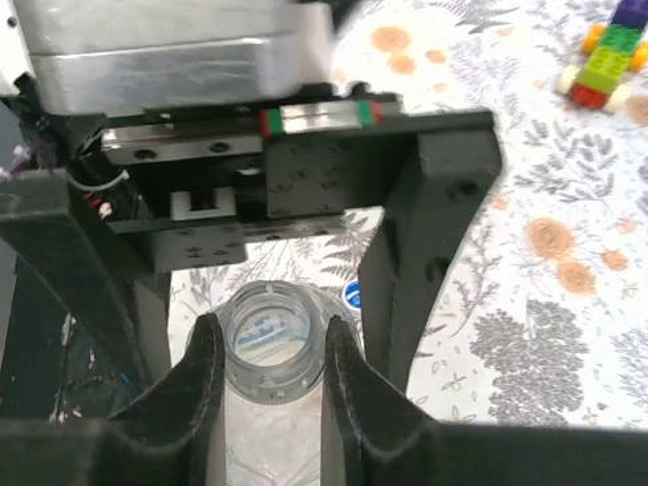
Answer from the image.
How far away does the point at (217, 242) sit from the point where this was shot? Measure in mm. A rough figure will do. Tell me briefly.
It's roughly 190 mm from the lens.
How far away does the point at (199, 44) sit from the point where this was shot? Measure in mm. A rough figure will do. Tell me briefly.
It's roughly 84 mm from the lens.
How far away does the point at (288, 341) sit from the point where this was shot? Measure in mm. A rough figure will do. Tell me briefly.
It's roughly 132 mm from the lens.
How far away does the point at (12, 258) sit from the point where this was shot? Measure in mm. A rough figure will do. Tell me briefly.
It's roughly 471 mm from the lens.
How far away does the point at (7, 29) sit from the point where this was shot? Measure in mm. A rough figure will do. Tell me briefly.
It's roughly 352 mm from the lens.
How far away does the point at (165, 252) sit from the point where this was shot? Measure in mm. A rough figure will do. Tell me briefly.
It's roughly 194 mm from the lens.
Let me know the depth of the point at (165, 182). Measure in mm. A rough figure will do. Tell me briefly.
Maybe 169 mm.
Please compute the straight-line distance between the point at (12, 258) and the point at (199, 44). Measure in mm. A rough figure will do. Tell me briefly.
Approximately 477 mm.
